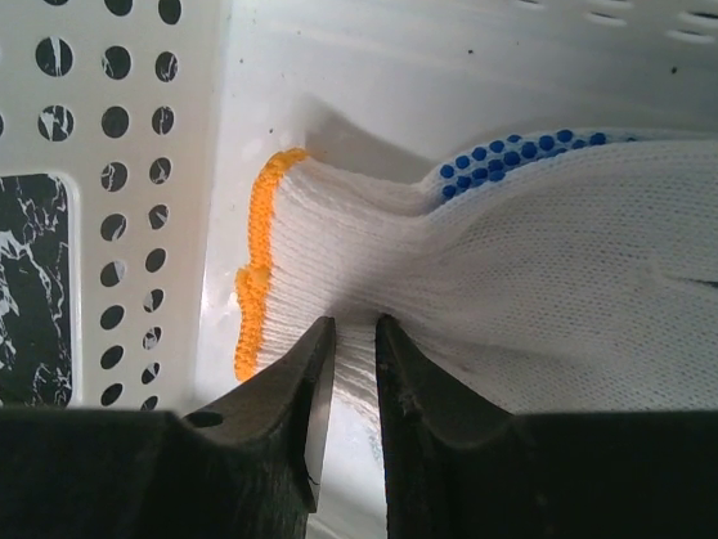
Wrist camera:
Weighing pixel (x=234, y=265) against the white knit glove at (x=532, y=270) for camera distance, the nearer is the white knit glove at (x=532, y=270).
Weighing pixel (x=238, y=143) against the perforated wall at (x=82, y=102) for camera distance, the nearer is the perforated wall at (x=82, y=102).
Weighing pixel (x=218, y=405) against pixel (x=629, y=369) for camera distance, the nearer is pixel (x=218, y=405).
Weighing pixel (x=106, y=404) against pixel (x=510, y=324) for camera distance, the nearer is pixel (x=510, y=324).
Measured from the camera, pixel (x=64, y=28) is 112 millimeters away.
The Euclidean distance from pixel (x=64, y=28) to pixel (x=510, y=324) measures 125 millimeters.
